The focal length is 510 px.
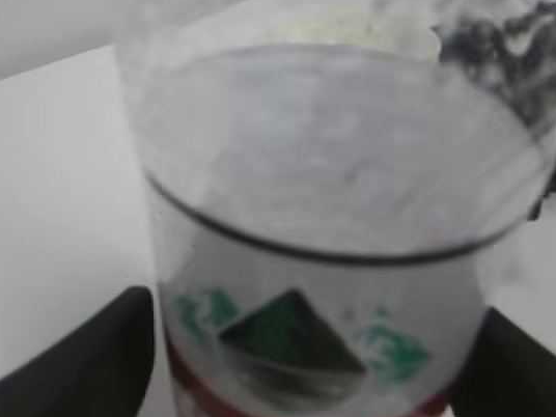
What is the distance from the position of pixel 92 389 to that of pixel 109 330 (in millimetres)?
11

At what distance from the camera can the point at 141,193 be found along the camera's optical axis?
0.872 ft

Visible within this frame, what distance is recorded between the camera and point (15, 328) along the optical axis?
0.192 m

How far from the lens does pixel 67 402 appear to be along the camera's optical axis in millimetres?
80

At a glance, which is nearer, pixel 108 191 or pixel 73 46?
pixel 108 191

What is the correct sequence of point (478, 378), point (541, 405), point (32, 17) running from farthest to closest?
point (32, 17), point (478, 378), point (541, 405)

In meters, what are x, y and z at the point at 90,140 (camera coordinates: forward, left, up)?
(0.304, 0.110, 0.040)

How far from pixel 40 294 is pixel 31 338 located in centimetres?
2.2

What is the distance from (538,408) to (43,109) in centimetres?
32.8

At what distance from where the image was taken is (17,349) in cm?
18.5

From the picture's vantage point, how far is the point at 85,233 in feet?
0.781

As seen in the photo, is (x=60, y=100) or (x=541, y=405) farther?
(x=60, y=100)

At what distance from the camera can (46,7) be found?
15.28 inches

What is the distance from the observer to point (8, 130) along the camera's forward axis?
30.7 cm

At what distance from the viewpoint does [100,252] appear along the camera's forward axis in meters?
0.229

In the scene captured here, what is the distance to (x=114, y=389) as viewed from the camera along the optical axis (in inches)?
3.91

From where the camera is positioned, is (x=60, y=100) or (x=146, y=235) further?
(x=60, y=100)

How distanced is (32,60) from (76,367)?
1.233ft

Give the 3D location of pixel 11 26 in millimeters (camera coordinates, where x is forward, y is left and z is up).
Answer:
(375, 194, 133)

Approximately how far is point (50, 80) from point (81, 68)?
1.08 inches

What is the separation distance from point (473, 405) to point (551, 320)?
0.120 meters

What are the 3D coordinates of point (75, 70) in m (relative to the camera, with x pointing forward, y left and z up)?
(0.381, 0.150, 0.103)

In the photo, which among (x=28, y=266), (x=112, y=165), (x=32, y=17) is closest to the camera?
(x=28, y=266)
